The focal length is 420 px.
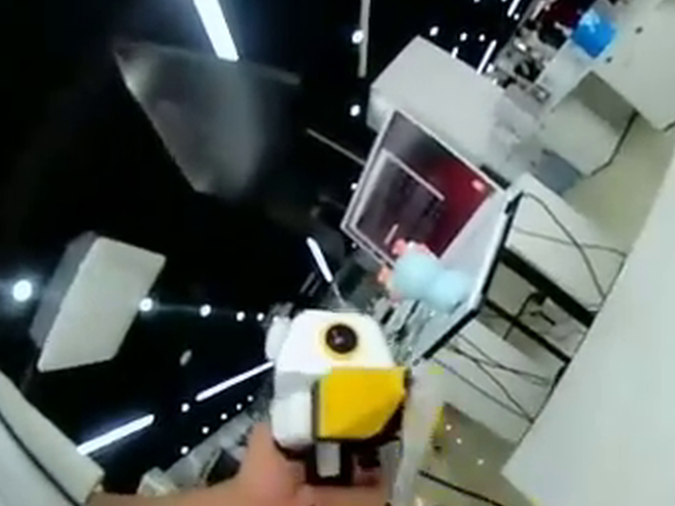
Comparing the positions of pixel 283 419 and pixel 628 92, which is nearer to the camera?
pixel 283 419

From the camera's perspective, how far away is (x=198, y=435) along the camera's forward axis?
524.8 centimetres

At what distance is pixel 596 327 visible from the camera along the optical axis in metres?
0.472

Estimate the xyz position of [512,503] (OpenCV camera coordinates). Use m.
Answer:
(0.752, 1.074, 1.462)

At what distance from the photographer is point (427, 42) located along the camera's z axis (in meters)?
4.451

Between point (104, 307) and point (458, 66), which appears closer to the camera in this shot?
point (104, 307)

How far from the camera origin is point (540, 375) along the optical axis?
5.699ft

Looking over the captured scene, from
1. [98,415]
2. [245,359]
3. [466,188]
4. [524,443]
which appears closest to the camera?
[524,443]

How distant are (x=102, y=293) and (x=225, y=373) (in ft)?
10.364

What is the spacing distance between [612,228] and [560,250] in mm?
851

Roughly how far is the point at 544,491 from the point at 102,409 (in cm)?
441.9

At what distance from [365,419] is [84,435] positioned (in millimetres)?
4545

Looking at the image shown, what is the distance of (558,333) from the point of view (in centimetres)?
198.7

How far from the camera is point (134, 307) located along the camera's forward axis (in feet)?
9.482

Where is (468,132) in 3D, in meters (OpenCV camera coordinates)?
(1.358, -1.339, 4.224)

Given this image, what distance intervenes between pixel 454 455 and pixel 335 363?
2.643 metres

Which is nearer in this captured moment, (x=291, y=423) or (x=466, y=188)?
(x=291, y=423)

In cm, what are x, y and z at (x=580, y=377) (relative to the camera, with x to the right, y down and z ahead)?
(29.8, 14.5, 43.4)

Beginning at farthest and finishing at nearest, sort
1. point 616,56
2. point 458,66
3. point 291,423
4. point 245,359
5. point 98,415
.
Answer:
point 245,359 > point 458,66 > point 98,415 > point 616,56 > point 291,423

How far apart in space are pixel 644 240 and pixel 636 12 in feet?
8.954

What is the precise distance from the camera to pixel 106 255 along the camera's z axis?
2.327 metres

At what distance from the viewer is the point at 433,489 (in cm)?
237.6

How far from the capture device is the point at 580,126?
3.188 meters
